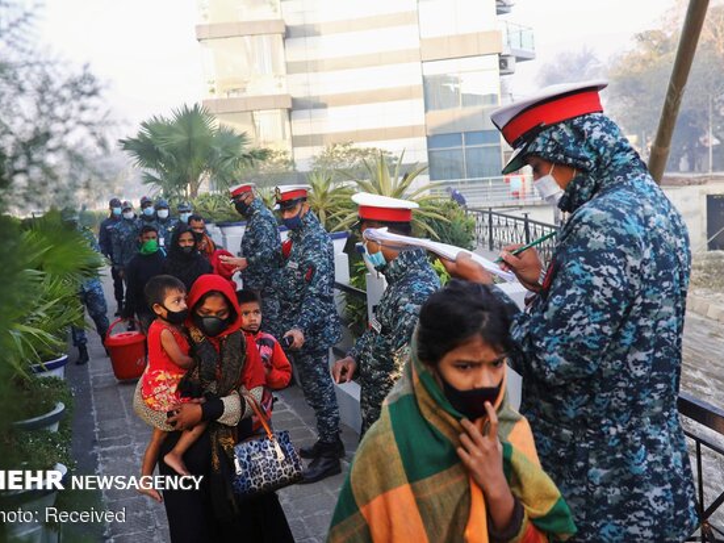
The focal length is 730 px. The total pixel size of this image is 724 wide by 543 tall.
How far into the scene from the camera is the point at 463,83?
40297 mm

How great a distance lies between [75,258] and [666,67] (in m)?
49.0

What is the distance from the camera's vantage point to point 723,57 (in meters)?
40.7

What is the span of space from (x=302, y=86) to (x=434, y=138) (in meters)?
8.39

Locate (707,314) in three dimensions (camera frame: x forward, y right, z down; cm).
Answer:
(2049, 975, 122)

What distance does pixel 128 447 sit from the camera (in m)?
5.82

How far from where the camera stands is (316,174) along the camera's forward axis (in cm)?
1101

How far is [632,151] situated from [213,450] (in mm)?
2035

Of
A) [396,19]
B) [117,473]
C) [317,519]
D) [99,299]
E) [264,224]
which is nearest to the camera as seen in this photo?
[317,519]

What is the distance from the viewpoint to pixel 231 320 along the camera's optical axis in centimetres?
320

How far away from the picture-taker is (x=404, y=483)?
170 cm

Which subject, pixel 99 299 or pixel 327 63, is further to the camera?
pixel 327 63

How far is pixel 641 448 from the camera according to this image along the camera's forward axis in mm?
2004

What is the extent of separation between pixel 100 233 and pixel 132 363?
18.7ft

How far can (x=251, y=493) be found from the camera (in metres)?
3.02

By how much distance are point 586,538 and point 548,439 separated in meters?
0.29

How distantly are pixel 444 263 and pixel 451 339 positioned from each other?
849 millimetres

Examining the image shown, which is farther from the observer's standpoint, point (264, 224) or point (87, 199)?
point (264, 224)

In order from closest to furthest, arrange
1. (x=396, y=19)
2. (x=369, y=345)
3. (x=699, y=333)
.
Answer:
(x=369, y=345), (x=699, y=333), (x=396, y=19)

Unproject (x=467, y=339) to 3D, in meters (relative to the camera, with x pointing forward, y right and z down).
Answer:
(1.72, 0.25, 0.16)

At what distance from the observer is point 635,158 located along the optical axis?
2123 millimetres

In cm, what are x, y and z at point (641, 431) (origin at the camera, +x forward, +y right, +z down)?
(201, 78, 44)

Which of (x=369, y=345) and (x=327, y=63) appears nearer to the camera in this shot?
(x=369, y=345)
